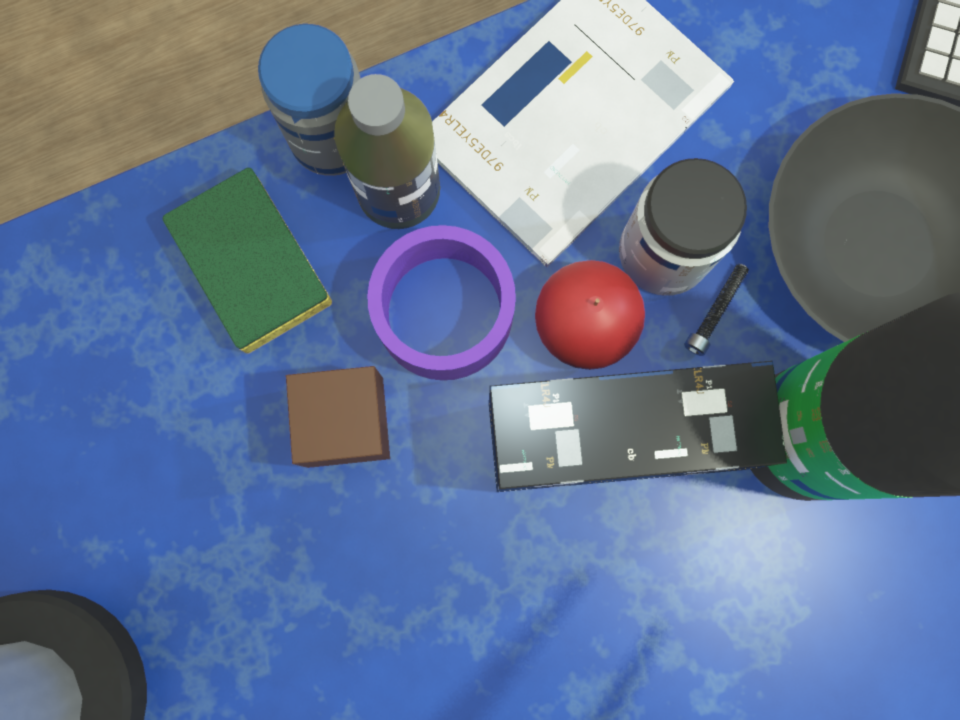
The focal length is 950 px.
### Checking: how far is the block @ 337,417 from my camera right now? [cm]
58.1 cm

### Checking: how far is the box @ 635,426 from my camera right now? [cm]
54.0 cm

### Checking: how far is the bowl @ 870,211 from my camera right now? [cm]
65.4 cm

